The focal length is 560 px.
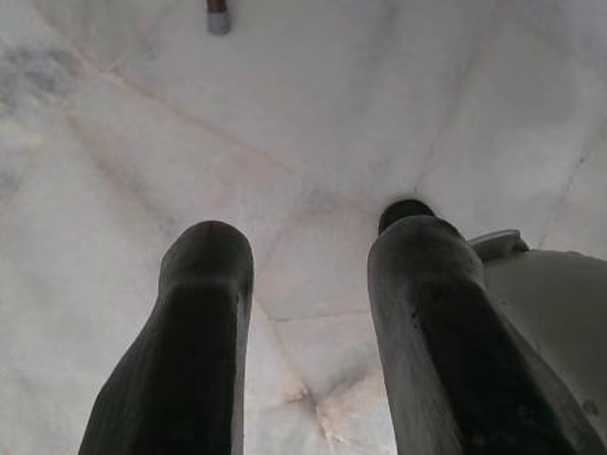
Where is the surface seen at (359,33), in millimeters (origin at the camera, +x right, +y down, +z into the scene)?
(58, -202, 595)

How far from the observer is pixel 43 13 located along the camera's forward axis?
24.05 inches

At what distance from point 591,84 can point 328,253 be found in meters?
0.316

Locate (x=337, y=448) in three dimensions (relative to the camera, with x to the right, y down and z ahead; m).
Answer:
(0.038, 0.248, 0.639)

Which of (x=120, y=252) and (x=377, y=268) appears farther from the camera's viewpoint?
(x=120, y=252)

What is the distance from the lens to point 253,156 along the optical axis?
24.07 inches

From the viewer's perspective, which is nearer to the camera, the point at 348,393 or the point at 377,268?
the point at 377,268

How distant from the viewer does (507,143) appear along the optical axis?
0.597m

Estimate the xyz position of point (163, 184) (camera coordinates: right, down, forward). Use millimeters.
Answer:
(-154, -47, 618)

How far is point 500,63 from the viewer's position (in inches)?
23.26

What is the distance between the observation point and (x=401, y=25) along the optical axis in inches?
23.34

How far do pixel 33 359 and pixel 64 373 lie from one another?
0.040 metres

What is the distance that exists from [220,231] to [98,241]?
573mm

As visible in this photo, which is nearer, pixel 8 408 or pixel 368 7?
pixel 368 7

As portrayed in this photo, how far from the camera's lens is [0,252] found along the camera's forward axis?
63.8cm

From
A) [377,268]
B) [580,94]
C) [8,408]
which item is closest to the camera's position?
[377,268]

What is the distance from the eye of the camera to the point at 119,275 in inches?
24.79

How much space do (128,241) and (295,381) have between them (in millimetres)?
243

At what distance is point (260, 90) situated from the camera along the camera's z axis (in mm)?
604

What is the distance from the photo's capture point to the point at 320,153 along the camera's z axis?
0.607 m

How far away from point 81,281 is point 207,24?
31.7 cm

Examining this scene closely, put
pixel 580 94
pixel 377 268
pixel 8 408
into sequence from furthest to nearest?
pixel 8 408 > pixel 580 94 > pixel 377 268

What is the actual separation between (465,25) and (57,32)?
0.438 meters
